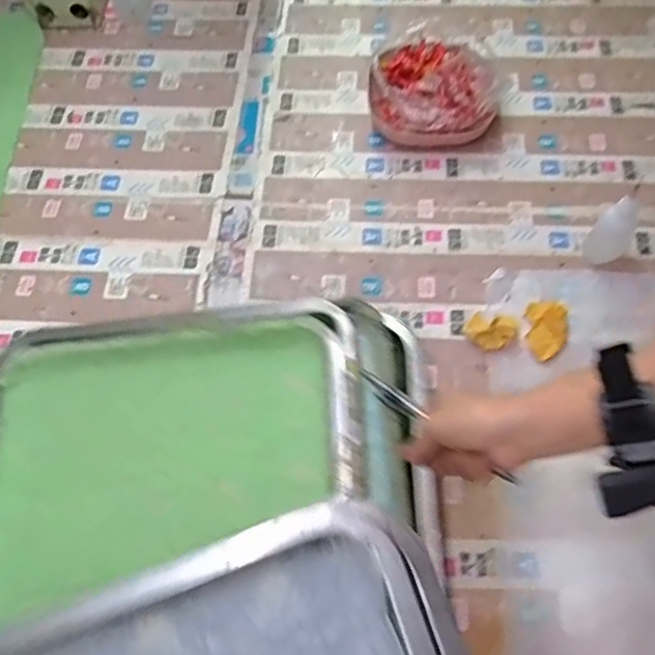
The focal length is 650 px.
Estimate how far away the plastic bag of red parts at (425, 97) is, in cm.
73.4
